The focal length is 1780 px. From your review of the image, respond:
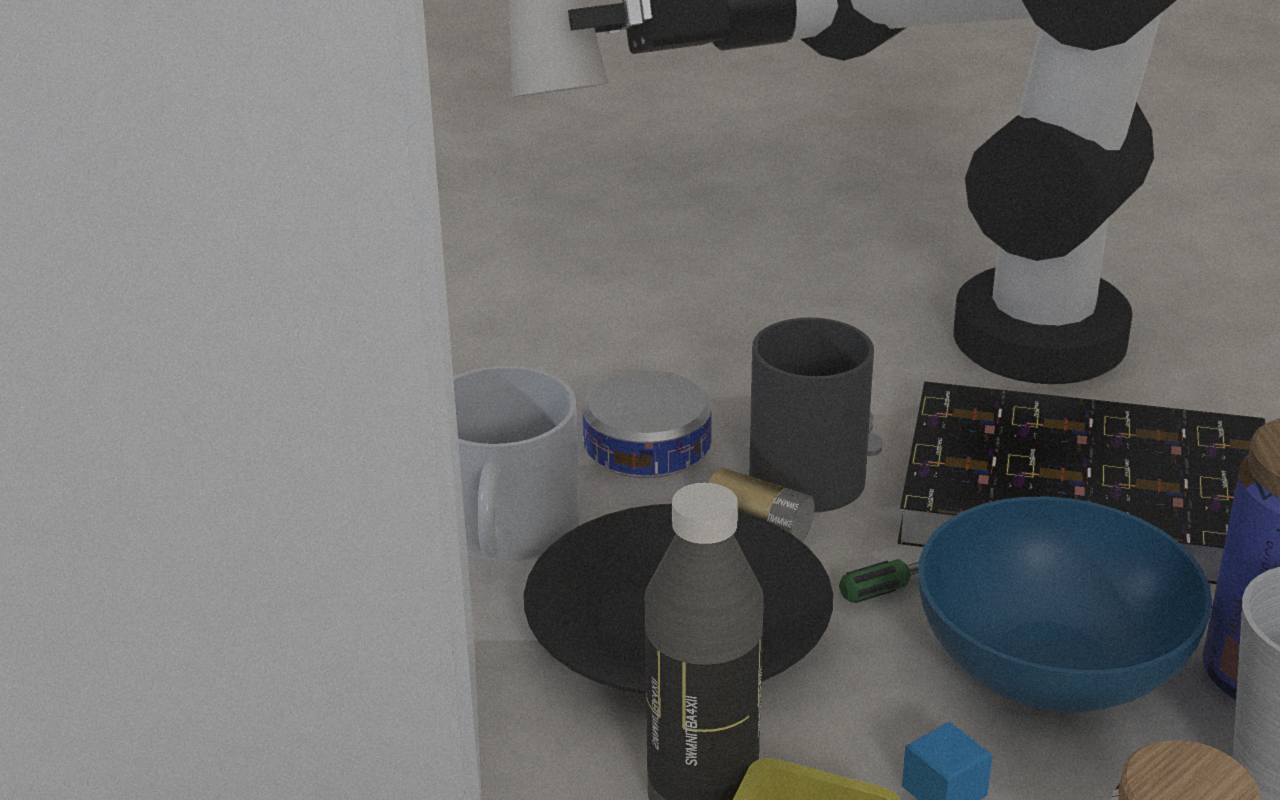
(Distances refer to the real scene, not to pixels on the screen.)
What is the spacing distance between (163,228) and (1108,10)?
2.121ft

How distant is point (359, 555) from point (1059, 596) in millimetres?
443

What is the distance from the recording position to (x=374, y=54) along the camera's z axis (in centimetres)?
66.1

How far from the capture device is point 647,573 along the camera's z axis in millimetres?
1061

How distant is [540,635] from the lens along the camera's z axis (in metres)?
0.982

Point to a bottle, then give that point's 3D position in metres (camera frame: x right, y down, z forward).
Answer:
[702, 654], at (0.029, 0.118, 0.828)

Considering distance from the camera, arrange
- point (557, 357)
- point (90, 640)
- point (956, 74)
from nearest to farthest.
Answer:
point (90, 640) < point (557, 357) < point (956, 74)

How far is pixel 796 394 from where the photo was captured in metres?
1.074

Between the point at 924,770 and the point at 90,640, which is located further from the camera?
the point at 924,770

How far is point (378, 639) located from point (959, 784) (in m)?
0.299

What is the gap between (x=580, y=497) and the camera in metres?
1.135

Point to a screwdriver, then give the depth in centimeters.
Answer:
(876, 580), 103.5 centimeters

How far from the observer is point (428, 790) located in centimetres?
85.8

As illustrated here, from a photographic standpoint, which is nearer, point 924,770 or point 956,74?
point 924,770

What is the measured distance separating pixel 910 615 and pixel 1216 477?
0.732 ft

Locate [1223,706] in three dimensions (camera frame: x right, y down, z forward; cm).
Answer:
(31.5, 16.6, 96.1)

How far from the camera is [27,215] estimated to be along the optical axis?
0.680 metres

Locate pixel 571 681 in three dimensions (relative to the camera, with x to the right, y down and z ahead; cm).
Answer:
(-3.8, 15.6, 98.6)

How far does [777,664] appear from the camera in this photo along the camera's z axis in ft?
3.165
